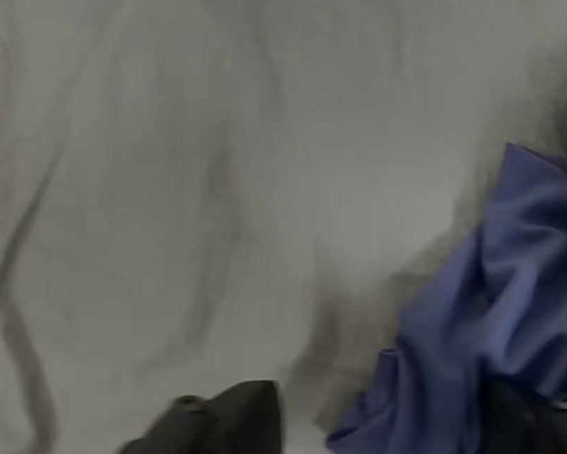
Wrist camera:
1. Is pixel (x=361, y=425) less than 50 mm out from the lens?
No.
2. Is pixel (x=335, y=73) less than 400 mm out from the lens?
Yes.
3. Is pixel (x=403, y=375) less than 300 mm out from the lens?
Yes.
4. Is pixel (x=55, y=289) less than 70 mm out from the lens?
No.
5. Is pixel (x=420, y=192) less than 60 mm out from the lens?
No.
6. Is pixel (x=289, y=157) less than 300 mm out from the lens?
Yes.
